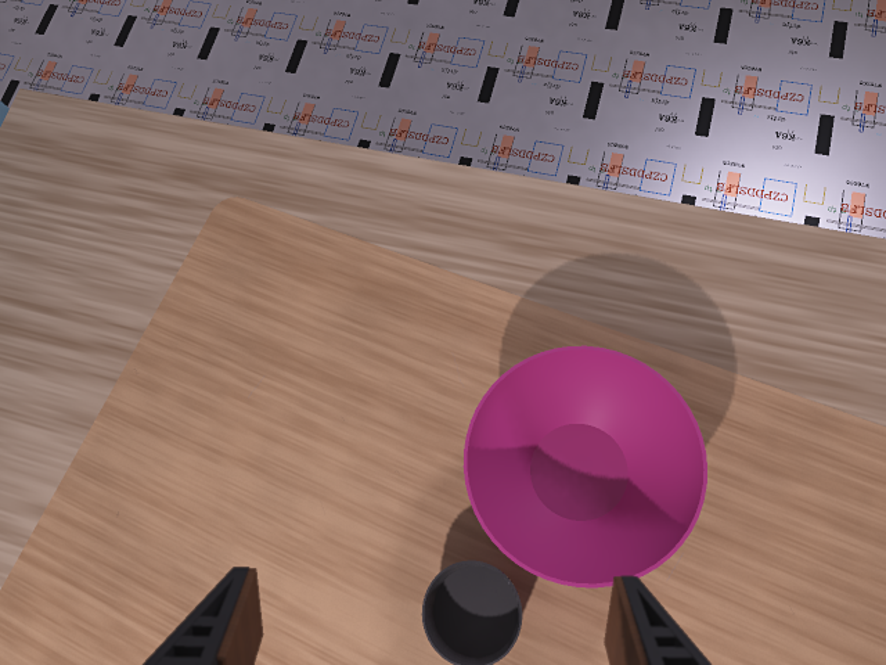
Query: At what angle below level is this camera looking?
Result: 70 deg
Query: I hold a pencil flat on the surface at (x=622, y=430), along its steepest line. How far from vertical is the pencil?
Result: 46 deg
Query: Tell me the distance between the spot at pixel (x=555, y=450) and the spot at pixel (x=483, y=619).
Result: 10.1cm
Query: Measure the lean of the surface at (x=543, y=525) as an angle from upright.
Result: 45 deg
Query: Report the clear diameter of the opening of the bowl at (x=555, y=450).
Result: 12.0cm
